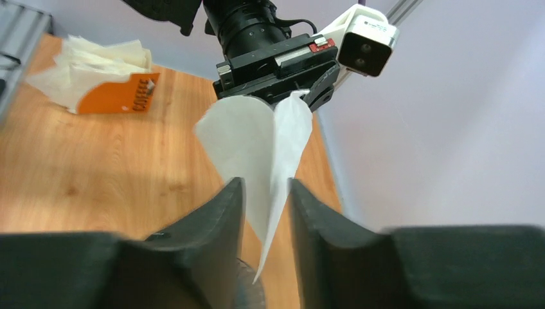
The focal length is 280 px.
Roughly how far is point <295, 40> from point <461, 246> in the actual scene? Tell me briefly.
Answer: About 8.2 inches apart.
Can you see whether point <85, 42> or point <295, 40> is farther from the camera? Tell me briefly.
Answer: Point <85, 42> is further.
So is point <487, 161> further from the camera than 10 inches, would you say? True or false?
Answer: True.
